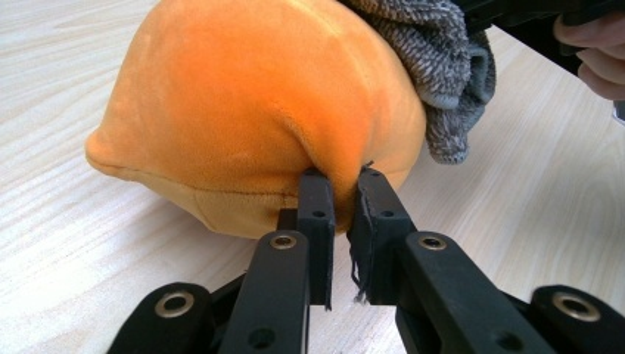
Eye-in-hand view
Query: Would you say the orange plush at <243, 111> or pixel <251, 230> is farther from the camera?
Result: pixel <251, 230>
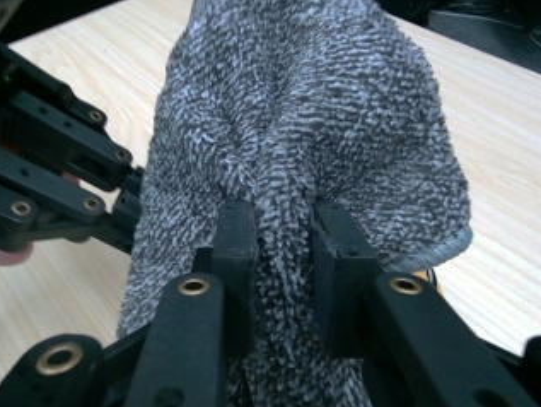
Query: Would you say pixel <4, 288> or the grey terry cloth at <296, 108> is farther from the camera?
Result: pixel <4, 288>
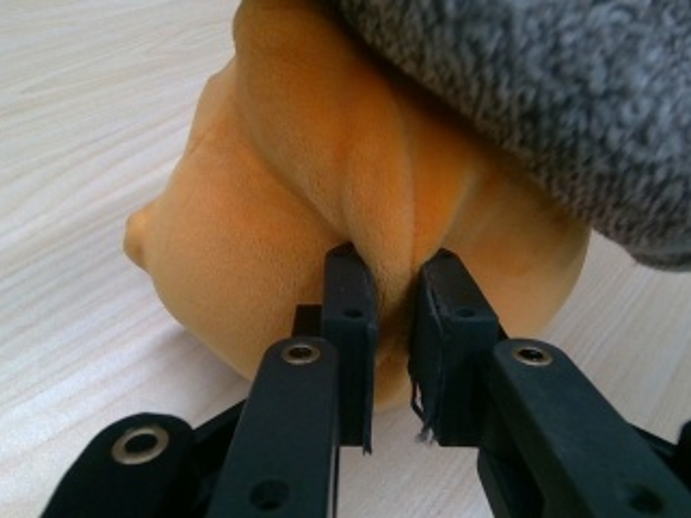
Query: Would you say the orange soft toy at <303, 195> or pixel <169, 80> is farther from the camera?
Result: pixel <169, 80>
